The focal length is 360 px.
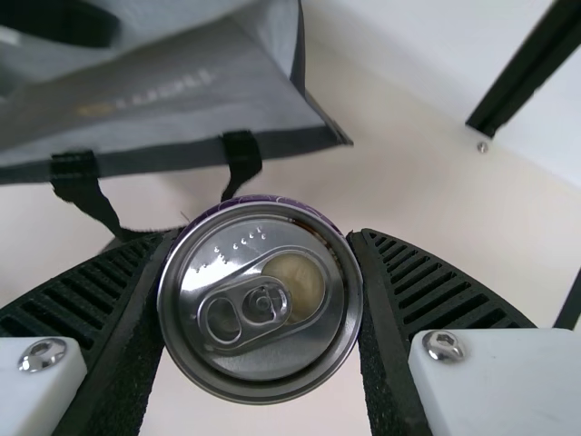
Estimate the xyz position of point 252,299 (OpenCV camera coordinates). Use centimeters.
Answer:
(-1.0, 2.2, 9.5)

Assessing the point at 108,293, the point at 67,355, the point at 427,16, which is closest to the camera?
the point at 67,355

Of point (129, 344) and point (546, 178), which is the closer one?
point (129, 344)

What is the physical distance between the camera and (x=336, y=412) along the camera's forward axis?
1.158ft

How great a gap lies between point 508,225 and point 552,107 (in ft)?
0.447

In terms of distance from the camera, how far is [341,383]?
362 mm

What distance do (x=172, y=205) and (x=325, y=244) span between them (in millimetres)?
369

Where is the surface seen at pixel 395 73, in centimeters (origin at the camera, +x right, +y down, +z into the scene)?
(14.1, -19.5, 48.1)

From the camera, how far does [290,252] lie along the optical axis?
98 millimetres

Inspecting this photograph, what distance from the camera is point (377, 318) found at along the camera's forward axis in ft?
0.261

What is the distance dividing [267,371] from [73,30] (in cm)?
23.0

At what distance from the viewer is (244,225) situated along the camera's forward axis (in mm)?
99

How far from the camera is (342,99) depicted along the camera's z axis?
1.597 ft

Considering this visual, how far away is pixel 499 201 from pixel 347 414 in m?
0.304

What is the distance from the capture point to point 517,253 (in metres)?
0.408

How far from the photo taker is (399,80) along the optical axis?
0.486 meters

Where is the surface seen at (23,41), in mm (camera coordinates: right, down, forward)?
(-153, -100, 201)

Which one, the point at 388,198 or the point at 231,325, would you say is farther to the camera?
the point at 388,198

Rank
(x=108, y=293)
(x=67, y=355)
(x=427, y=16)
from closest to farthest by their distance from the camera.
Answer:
(x=67, y=355) < (x=108, y=293) < (x=427, y=16)

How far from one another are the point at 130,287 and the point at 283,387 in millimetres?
48

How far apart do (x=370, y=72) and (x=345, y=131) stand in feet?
0.349

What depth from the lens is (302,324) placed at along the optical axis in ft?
0.317
